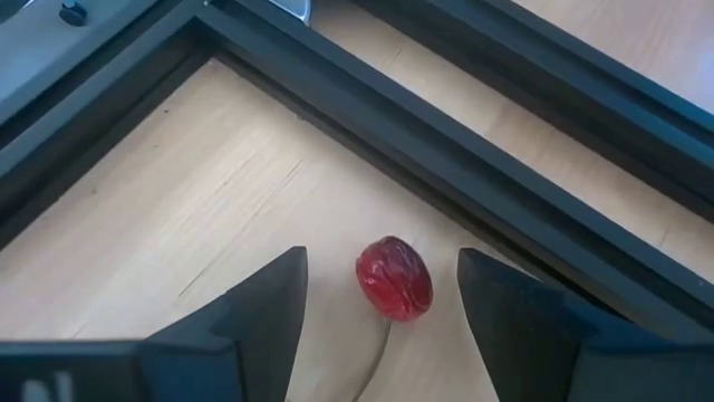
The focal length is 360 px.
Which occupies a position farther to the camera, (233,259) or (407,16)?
(407,16)

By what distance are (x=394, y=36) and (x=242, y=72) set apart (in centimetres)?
6.9

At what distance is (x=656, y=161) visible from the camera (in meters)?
0.13

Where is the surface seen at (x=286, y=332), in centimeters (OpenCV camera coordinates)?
(-1.7, 2.9, 8.0)

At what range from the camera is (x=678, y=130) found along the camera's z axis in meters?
0.13

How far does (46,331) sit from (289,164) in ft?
0.31

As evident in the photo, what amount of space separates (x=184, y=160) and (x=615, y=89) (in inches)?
6.53

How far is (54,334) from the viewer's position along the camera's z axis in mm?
113

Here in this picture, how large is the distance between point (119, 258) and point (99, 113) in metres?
0.05

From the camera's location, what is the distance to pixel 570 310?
61 mm

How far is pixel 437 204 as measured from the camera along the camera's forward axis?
5.17 inches

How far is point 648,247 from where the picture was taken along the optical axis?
10.8 centimetres

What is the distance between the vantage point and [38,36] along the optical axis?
15.2 centimetres

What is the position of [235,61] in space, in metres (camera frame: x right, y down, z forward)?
(-0.050, -0.057, 0.144)

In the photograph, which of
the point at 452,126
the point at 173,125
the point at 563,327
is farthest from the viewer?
the point at 173,125

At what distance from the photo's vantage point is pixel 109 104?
0.12 m

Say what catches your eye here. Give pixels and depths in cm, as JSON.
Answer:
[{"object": "red berry", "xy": [393, 278], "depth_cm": 10.7}]

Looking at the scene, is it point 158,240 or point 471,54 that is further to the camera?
point 471,54
